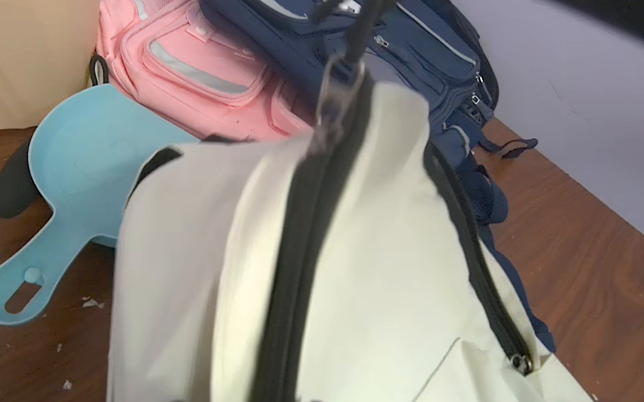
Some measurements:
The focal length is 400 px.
Does the gap between the lens and the blue scoop at (89,171) exceed 50 cm?
A) No B) Yes

A

Does the gap between the lens and the spot at (51,370) exceed 10 cm?
A) Yes B) No

A

Does the gap between the lens and the pink backpack at (195,65) exceed 20 cm?
A) Yes B) No

A

Does the gap between the lens and the spot at (425,58) exceed 60 cm?
A) No B) Yes

A

Does the gap between the lens and the spot at (609,302) exceed 20 cm?
A) Yes B) No

A

Does the gap between the lens and the spot at (574,207) exceed 80 cm?
A) Yes B) No

B

How much more distant from the viewpoint is the spot at (615,282) than the spot at (16,198)?
A) 15.4 cm B) 25.8 cm

B

Guess how far the spot at (488,186) is from the lens.
A) 46.7 cm B) 99.6 cm

A

